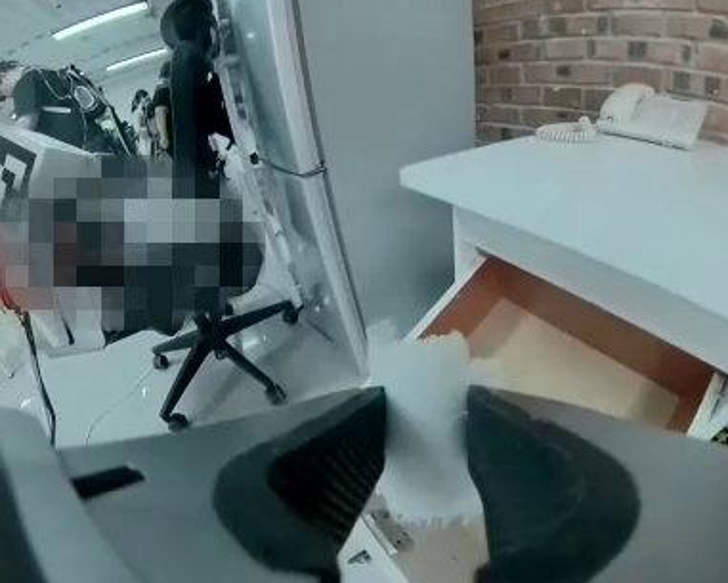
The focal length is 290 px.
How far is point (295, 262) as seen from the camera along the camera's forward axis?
3.562ft

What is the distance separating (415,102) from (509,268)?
0.503 m

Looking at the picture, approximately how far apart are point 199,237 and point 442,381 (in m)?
0.780

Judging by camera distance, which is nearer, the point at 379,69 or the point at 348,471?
the point at 348,471

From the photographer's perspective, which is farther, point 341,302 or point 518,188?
point 341,302

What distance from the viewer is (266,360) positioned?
1.145 metres

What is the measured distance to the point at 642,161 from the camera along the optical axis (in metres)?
0.216

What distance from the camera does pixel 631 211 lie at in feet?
0.487

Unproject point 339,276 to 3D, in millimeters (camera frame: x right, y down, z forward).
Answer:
(-62, -37, 720)

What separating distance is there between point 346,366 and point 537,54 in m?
1.118

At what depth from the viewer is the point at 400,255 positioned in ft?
2.619

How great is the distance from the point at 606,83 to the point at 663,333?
0.629 m

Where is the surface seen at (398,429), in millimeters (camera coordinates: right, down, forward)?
(13, 58, 118)

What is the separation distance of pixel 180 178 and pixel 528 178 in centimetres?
74.5

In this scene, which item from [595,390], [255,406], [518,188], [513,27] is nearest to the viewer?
[518,188]

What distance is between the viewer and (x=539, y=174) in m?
0.225

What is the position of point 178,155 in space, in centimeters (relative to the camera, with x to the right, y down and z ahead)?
(-44.3, -29.4, 59.3)

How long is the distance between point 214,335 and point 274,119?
2.412 feet

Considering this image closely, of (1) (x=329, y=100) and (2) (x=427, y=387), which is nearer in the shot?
(2) (x=427, y=387)

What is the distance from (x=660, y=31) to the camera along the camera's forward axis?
23.0 cm

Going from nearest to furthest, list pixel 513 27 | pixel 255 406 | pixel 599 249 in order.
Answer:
pixel 599 249
pixel 513 27
pixel 255 406

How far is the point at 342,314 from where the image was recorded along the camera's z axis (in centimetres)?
79.4

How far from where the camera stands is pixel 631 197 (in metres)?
0.163
